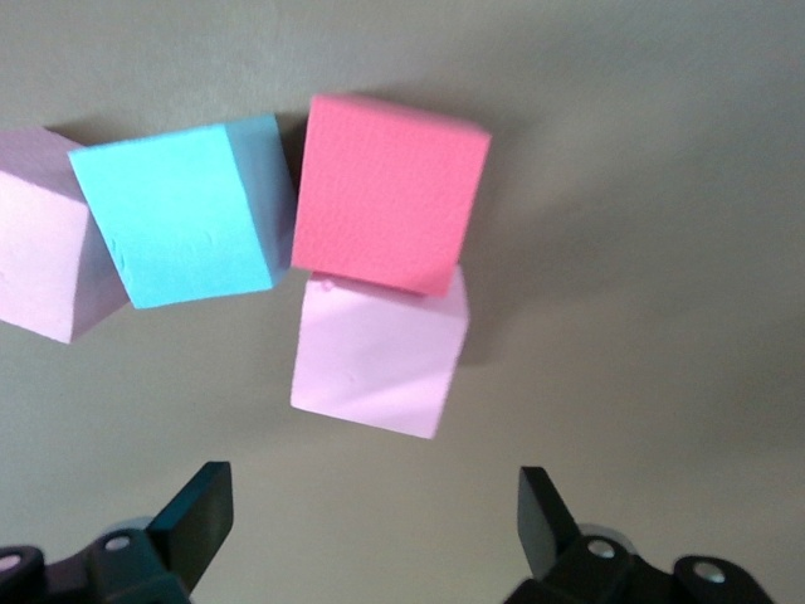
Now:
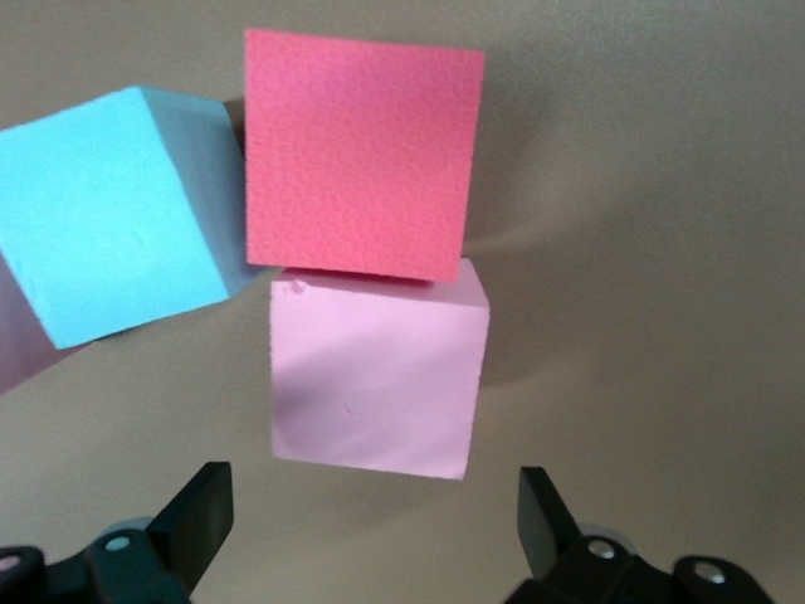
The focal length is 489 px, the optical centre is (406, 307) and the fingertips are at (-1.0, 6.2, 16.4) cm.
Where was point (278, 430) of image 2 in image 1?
[297, 389]
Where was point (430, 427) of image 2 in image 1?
[412, 400]
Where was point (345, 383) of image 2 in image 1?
[352, 360]
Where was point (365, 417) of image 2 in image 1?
[364, 386]
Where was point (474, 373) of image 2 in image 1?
[450, 365]
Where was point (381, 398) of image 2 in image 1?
[378, 374]
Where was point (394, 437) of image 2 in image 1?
[384, 403]
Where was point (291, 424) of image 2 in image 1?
[307, 386]
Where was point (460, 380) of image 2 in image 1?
[439, 369]
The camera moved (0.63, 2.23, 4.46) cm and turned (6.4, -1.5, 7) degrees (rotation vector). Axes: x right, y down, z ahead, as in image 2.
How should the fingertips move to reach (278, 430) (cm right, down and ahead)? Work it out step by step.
In image 1: (297, 389)
Lens distortion: small
With the camera's turn undone = (297, 389) rotated by (-6.4, 1.5, -7) degrees = (322, 458)
Disparity in x = 322 - 278 = 44 px
Pixels from centre = 322 - 406 = -84 px
Depth = (focal length × move right - pixels from centre × move ahead) / disparity = (489 × 0.63 - (-84) × 4.46) / 44 = (308.07 - (-374.64)) / 44 = 682.71 / 44 = 15.5 cm
Right of the camera = (x - centre x) × depth / focal length = (278 - 406) × 15.5 / 489 = -4.1 cm
Down from the camera = (y - centre y) × depth / focal length = (430 - 307) × 15.5 / 489 = 3.9 cm
From the fingertips = (right, down, depth) - fingertips = (-4.1, 3.9, 15.5) - (-1.0, 6.2, 16.4) = (-3.1, -2.3, -0.9) cm
Between the fingers? no
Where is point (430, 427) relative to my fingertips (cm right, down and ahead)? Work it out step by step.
In image 1: (412, 400)
Lens distortion: small
With the camera's turn undone = (412, 400) rotated by (-6.4, 1.5, -7) degrees = (440, 456)
Disparity in y = 456 - 427 = 29 px
Pixels from centre = 456 - 307 = 149 px
Depth = (focal length × move down - pixels from centre × move ahead) / disparity = (489 × 2.23 - 149 × 4.46) / 29 = (1090.47 - 664.54) / 29 = 425.93 / 29 = 14.7 cm
Right of the camera = (x - centre x) × depth / focal length = (430 - 406) × 14.7 / 489 = 0.7 cm
Down from the camera = (y - centre y) × depth / focal length = (427 - 307) × 14.7 / 489 = 3.6 cm
From the fingertips = (right, down, depth) - fingertips = (0.7, 3.6, 14.7) - (-1.0, 6.2, 16.4) = (1.7, -2.6, -1.7) cm
Between the fingers? no
